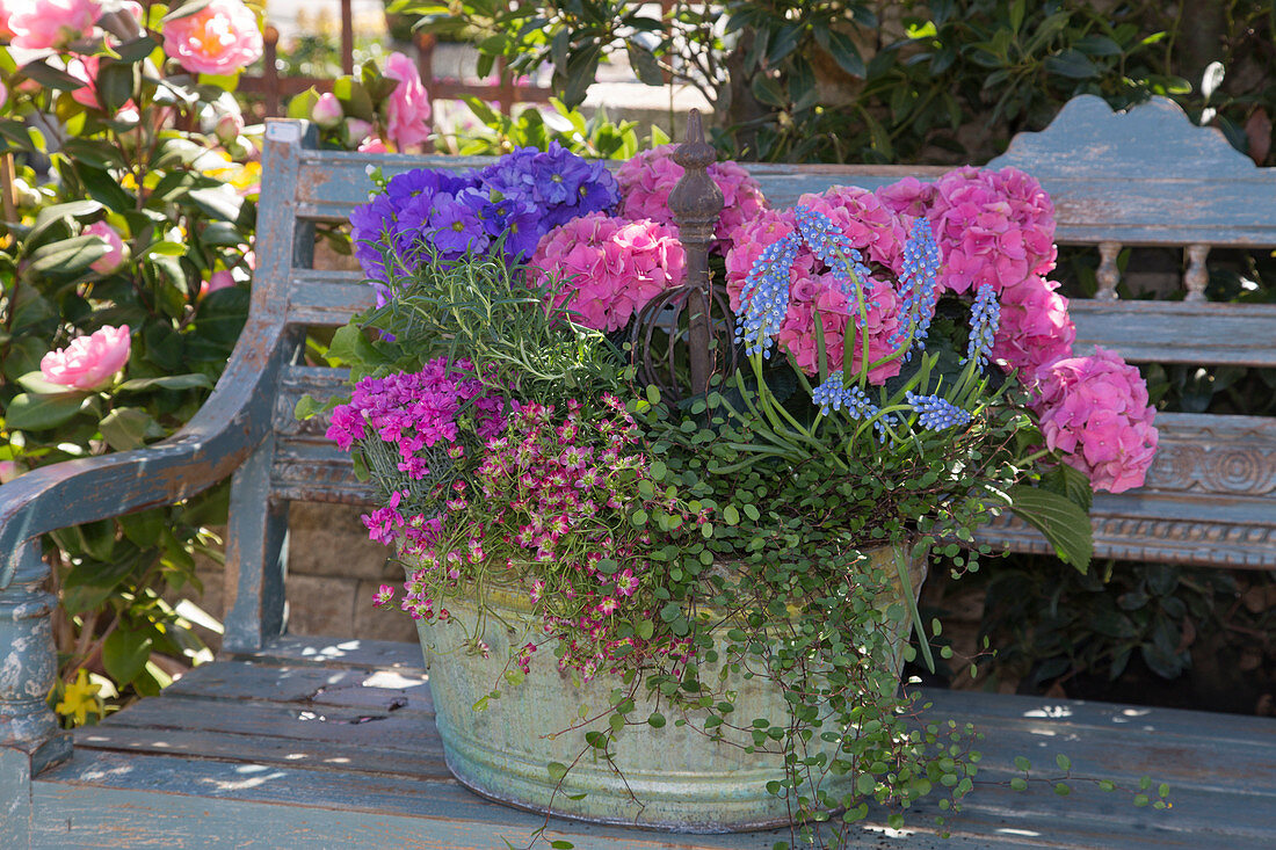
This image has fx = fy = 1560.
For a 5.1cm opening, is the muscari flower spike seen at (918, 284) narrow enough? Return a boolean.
true

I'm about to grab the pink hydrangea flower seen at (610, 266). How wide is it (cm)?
roughly 13cm

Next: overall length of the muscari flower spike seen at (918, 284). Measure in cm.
roughly 11cm

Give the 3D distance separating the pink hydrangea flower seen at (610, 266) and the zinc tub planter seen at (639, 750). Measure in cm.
roughly 39cm

